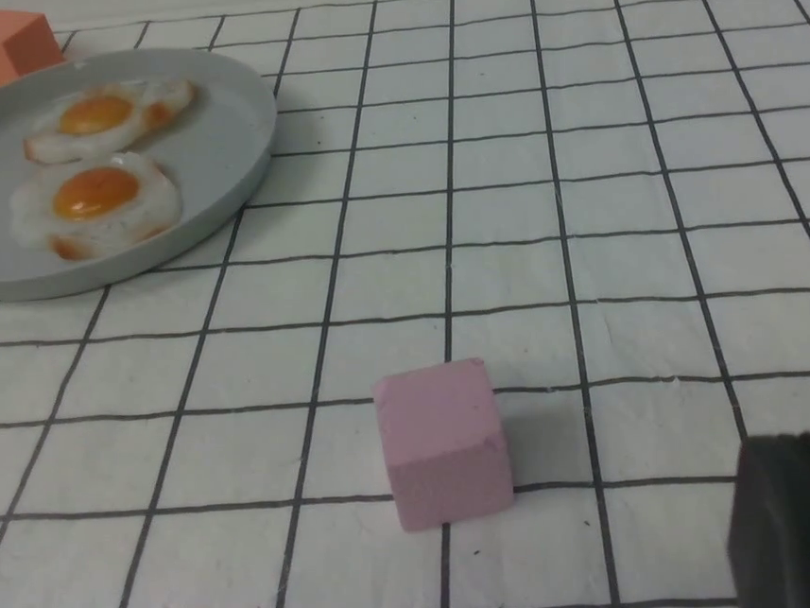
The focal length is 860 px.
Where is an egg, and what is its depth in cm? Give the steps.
Location: (94, 204)
Opposite edges: (10, 224), (178, 192)
Size in pixels = √((178 - 10)² + (224 - 192)²) = 171 px
True size ≈ 7.6 cm
Depth = focal length × true size / size in pixels = 860 × 7.6 / 171 = 38.2 cm
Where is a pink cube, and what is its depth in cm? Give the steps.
Location: (439, 415)
Opposite edges: (426, 367), (460, 519)
Size in pixels = √((460 - 426)² + (519 - 367)²) = 156 px
True size ≈ 4.6 cm
Depth = focal length × true size / size in pixels = 860 × 4.6 / 156 = 25.4 cm
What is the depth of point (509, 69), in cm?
45.8
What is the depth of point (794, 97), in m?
0.408
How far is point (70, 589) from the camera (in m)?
0.260
